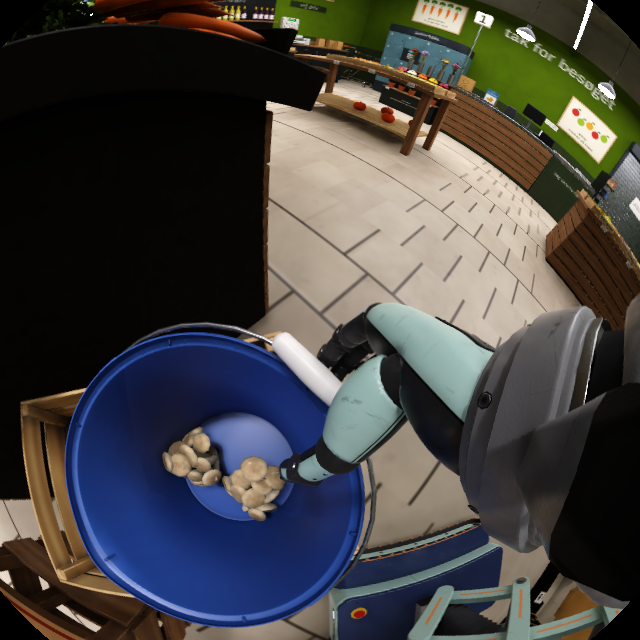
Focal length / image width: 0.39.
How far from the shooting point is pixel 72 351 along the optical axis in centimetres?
32.7

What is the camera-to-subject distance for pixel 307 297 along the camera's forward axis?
41.44 inches

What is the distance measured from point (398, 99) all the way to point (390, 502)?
515.1 cm

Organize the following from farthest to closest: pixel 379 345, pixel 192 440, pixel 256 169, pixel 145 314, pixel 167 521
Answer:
pixel 145 314 > pixel 256 169 > pixel 192 440 > pixel 167 521 > pixel 379 345

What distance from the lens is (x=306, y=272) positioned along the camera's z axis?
3.654 feet

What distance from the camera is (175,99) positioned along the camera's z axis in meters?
0.21

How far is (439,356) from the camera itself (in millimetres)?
69

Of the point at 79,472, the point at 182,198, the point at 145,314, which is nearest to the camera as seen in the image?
the point at 79,472

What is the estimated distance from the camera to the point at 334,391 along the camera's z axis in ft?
0.58

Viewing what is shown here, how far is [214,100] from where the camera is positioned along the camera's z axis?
0.25 m

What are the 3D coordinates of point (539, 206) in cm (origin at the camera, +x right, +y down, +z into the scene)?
(335.9, -173.7, 254.9)

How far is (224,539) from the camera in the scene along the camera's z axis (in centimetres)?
24.7

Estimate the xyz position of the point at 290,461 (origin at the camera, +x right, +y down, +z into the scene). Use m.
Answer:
(-0.017, 0.081, 0.128)

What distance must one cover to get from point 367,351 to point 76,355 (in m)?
0.56

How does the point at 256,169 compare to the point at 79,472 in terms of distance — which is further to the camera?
the point at 256,169

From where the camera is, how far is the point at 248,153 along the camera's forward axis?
38.3 centimetres

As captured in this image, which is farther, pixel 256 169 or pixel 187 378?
pixel 256 169

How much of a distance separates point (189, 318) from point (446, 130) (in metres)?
4.54

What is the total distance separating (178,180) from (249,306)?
21.20 inches

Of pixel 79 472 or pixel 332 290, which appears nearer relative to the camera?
pixel 79 472

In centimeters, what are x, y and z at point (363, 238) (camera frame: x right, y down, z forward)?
(23.2, -43.4, 128.5)

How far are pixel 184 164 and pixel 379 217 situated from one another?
129.2 cm

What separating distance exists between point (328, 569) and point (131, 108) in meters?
0.53
